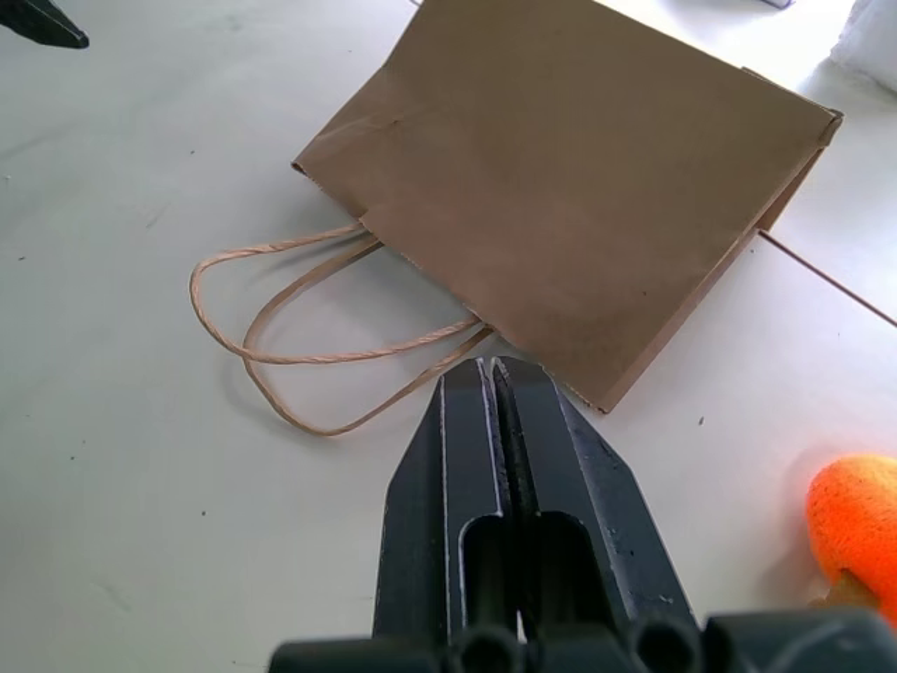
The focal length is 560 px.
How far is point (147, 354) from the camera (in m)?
0.244
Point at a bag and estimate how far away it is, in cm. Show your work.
Position in the image: (589, 181)
Edges: (454, 293), (658, 31)
Size in pixels = √((658 − 454)² + (293 − 31)²) = 332 px
True size ≈ 14.5 cm
Distance = focal length × true size / size in pixels = 560 × 14.5 / 332 = 24.5 cm
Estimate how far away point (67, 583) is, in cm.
19.7
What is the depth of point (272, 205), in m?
0.293
